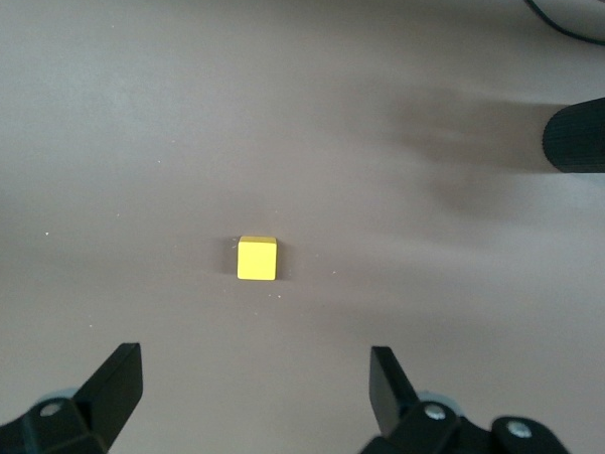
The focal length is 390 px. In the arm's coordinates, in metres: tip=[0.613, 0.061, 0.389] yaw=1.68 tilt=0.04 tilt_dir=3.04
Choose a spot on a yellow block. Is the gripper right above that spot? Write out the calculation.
Yellow block: at (257, 252)
Where the gripper would land: (273, 233)
Gap right in the picture ≈ -0.020 m
Gap up in the picture ≈ -0.017 m
Picture right, in the arm's axes = (cos(yaw), sin(yaw)) = (cos(1.68), sin(1.68)) = (-0.109, 0.994)
Picture up, in the arm's axes = (-sin(yaw), cos(yaw)) = (-0.994, -0.109)
Move = gap right × picture right + gap up × picture up = -0.020 × (-0.109, 0.994) + (-0.017) × (-0.994, -0.109) = (0.019, -0.018) m
New position = tip + move = (0.613, 0.061) + (0.019, -0.018) = (0.632, 0.043) m
Distance to move = √(0.019² + (-0.018)²) = 0.026 m
Lined up (within 0.02 m)? 0.026 ≥ 0.02, so no
